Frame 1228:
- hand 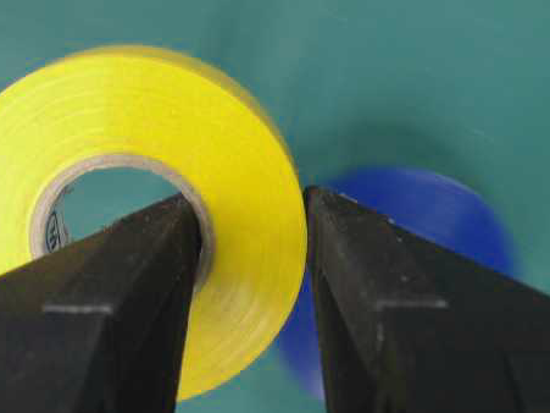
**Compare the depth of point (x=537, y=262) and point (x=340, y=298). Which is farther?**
point (x=537, y=262)

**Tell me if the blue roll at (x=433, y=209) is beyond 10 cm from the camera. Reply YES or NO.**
YES

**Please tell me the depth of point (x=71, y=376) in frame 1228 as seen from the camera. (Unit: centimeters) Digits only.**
8.0

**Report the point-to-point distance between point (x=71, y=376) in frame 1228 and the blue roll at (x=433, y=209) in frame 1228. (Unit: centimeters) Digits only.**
16.7

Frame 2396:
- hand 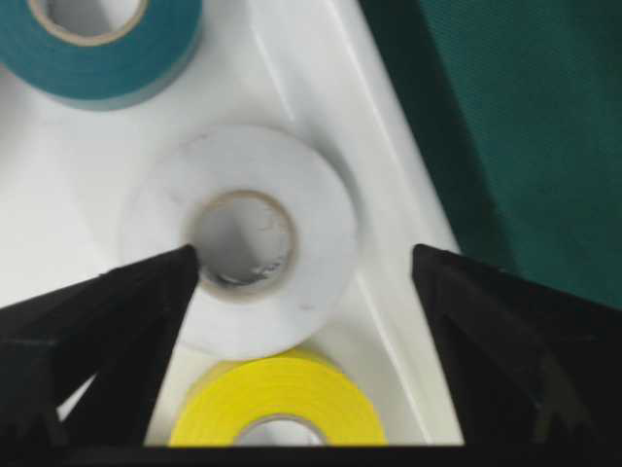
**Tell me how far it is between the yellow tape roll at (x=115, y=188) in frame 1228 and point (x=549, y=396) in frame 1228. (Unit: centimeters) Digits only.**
17.2

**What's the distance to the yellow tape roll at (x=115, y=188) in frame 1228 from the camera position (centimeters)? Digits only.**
23.3

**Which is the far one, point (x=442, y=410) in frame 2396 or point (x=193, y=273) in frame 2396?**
point (x=442, y=410) in frame 2396

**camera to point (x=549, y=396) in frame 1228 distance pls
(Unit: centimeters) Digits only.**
7.9

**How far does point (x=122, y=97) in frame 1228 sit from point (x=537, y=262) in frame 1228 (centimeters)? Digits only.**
17.2

